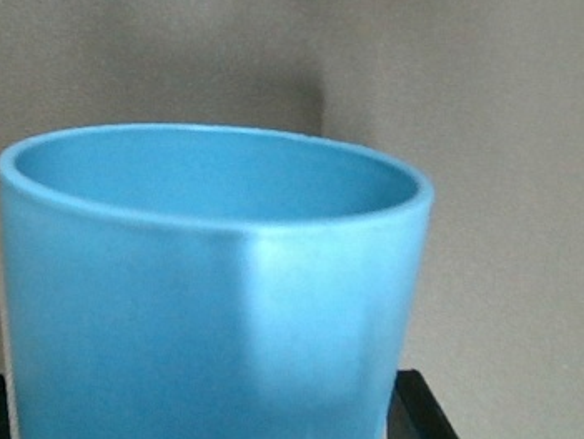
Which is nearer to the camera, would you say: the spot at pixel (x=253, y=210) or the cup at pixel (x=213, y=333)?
cup at pixel (x=213, y=333)

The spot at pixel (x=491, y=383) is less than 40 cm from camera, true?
yes

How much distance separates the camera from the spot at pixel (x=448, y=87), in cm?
16.8

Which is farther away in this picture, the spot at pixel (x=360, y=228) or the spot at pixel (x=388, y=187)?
spot at pixel (x=388, y=187)

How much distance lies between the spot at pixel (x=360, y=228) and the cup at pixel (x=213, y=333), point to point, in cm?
3.1

